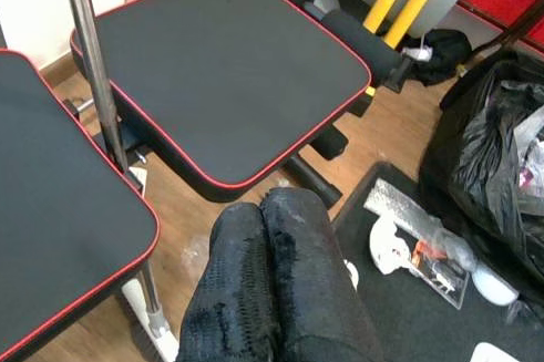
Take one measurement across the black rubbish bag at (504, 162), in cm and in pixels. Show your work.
True span ≈ 48.4 cm
Opposite edges: (504, 51), (504, 276)
Span in the image = 276 − 51 = 225 px
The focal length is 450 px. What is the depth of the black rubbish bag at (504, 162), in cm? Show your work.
Distance = focal length × true span / span in the image = 450 × 48.4 / 225 = 96.8 cm
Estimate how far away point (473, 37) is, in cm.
129.9
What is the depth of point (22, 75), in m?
0.452
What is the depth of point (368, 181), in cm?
101.8
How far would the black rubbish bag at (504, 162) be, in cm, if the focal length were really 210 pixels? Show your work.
Distance = focal length × true span / span in the image = 210 × 48.4 / 225 = 45.2 cm
